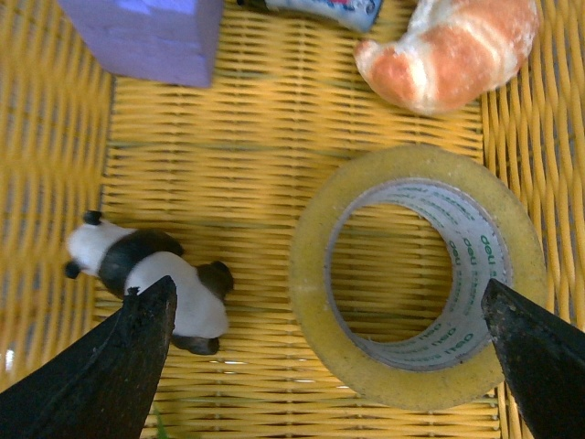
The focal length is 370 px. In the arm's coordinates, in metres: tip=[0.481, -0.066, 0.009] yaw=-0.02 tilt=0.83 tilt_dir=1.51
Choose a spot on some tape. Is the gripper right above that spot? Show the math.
Tape: pixel (443, 368)
Spot straight below the gripper: (310, 305)
Gap right in the image ≈ 0.054 m
Gap up in the image ≈ -0.023 m
Image right, in the arm's axes = (cos(yaw), sin(yaw)) = (cos(-0.02), sin(-0.02)) = (1.000, -0.020)
Image up, in the arm's axes = (-sin(yaw), cos(yaw)) = (0.020, 1.000)
Move = gap right × image right + gap up × image up = 0.054 × (1.000, -0.020) + (-0.023) × (0.020, 1.000) = (0.054, -0.024) m
Goal = tip + move = (0.481, -0.066) + (0.054, -0.024) = (0.535, -0.090) m
Length of the move = √(0.054² + (-0.024)²) = 0.059 m
Lined up (within 0.02 m)? 0.059 ≥ 0.02, so no
